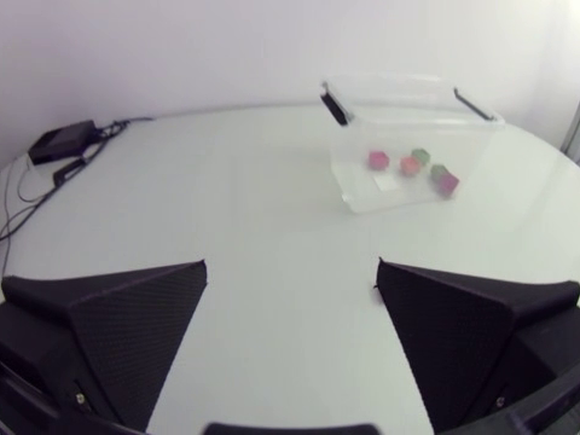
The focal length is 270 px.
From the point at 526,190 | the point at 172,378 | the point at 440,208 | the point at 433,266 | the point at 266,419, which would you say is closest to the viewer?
the point at 266,419

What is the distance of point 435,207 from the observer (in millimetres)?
447

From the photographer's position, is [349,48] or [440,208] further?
[349,48]

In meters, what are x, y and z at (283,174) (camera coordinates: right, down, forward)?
(-0.012, -0.080, 0.508)

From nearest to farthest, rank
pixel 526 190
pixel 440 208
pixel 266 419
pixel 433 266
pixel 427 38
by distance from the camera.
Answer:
pixel 266 419
pixel 433 266
pixel 440 208
pixel 526 190
pixel 427 38

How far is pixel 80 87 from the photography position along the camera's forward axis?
0.562 meters

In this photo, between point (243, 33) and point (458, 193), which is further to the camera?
point (243, 33)

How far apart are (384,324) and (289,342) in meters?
0.120

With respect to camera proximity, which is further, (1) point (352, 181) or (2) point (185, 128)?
(2) point (185, 128)

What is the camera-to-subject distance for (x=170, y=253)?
38.5 centimetres

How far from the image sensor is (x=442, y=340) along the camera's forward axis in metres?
0.063

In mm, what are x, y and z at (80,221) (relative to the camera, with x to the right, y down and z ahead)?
(-410, 17, 423)

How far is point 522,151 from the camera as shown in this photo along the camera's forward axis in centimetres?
59.3

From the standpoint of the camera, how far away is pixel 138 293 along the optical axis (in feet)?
0.206

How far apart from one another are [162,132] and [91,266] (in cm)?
41.1

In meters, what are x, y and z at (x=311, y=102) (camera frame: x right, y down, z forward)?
(0.059, -0.319, 0.710)

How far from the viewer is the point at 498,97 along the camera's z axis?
700 millimetres

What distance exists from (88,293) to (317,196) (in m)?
0.433

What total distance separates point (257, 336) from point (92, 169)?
0.559 meters

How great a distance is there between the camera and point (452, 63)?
2.035 feet

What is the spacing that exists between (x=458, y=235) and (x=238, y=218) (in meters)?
0.370

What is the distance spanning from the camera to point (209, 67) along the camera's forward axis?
603 millimetres

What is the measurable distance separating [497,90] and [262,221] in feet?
3.024
